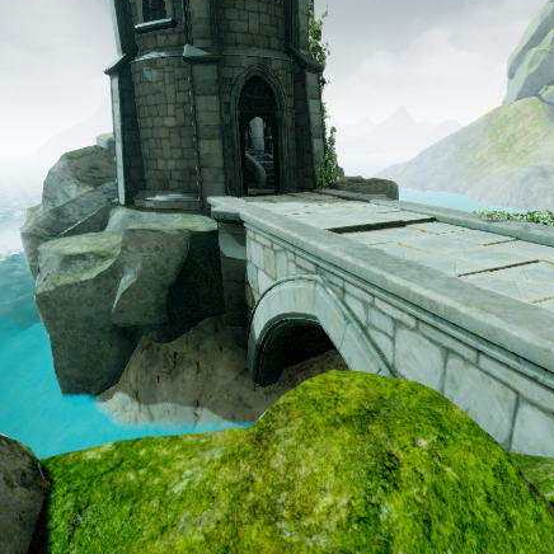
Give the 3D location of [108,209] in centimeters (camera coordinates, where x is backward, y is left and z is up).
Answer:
(-1465, 579, 234)

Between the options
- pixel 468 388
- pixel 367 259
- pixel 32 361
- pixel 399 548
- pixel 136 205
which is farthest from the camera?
pixel 32 361

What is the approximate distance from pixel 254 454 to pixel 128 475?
131 cm

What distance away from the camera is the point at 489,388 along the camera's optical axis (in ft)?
11.4

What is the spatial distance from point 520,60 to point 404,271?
73712 millimetres

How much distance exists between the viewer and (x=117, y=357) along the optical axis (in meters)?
11.4

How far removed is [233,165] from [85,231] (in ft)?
18.5

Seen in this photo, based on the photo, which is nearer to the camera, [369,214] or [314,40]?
[369,214]

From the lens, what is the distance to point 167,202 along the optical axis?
1320cm

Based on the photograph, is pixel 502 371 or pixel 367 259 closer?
pixel 502 371

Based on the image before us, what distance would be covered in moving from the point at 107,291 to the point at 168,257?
214 centimetres

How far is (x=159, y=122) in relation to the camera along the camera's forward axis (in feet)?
42.8

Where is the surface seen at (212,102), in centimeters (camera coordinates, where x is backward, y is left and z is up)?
(-1205, 181, 502)

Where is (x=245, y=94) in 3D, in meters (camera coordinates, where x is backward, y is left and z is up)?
(-12.76, 0.91, 5.58)

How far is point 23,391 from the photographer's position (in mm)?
14936

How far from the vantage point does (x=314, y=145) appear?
1350 centimetres

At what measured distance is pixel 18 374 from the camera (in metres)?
16.5

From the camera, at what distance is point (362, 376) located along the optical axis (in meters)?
2.88

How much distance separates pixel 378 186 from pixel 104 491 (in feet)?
40.3

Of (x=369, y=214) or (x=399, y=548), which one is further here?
(x=369, y=214)

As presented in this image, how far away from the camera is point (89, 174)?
16.8 metres

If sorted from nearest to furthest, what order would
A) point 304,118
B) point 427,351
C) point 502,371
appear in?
point 502,371, point 427,351, point 304,118

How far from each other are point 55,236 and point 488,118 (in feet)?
213
